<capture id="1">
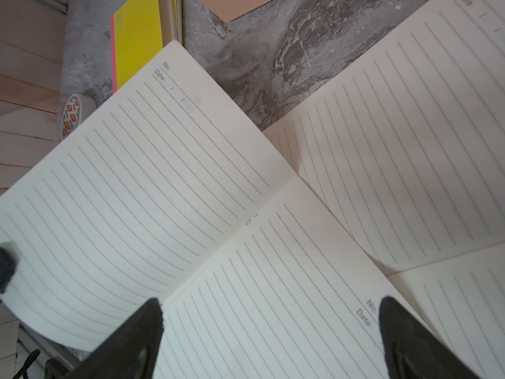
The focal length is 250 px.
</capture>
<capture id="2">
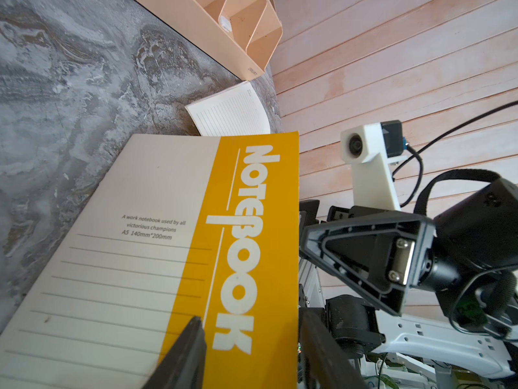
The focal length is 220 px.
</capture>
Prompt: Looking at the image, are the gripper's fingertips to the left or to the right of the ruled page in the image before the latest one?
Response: Left

